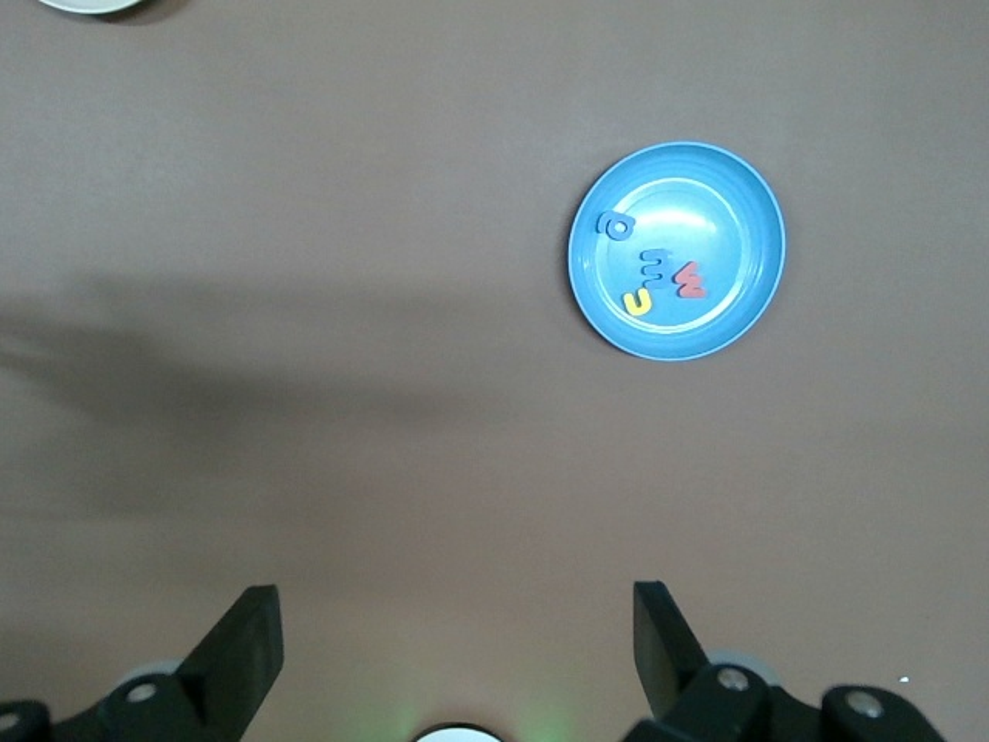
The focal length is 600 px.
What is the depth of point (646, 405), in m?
0.599
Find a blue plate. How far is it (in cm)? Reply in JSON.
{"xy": [677, 238], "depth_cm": 55.5}
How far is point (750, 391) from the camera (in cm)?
59.3
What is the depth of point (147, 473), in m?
0.633
